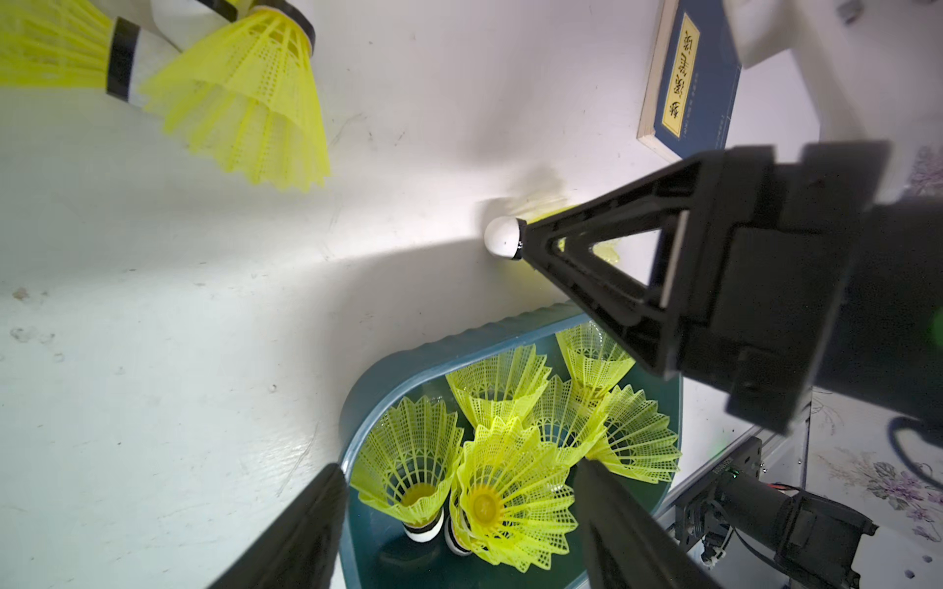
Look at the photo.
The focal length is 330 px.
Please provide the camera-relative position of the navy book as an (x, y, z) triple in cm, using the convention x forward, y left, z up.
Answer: 30.0, -20.9, 19.3
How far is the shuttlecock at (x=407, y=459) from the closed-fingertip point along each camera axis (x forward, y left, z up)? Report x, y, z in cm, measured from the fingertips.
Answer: 9.8, 3.4, -4.2
